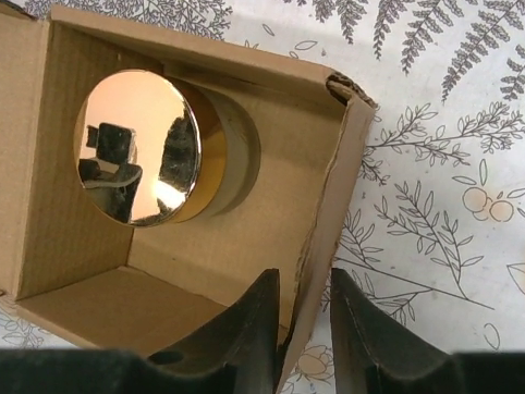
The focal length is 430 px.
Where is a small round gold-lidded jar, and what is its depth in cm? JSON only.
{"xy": [169, 148], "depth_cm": 14.3}
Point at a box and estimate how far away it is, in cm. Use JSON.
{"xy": [101, 282], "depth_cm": 19.2}
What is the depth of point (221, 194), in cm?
16.4
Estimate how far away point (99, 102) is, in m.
0.149
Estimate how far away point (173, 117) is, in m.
0.141
